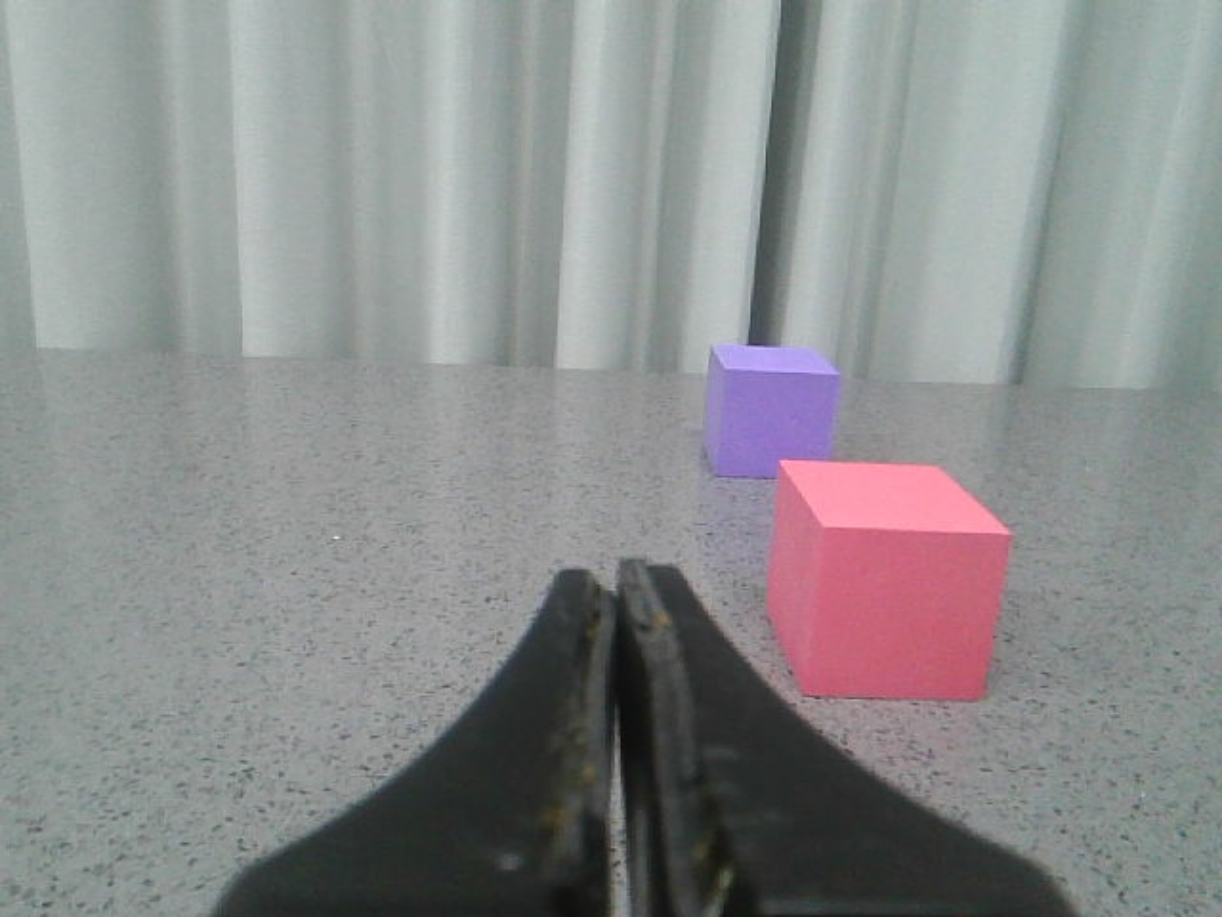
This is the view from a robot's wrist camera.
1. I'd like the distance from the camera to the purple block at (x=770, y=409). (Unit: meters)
0.49 m
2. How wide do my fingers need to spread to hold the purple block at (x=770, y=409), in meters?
0.07 m
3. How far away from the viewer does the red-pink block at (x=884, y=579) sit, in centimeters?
30 cm
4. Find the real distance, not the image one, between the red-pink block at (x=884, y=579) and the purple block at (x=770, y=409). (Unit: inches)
8 in
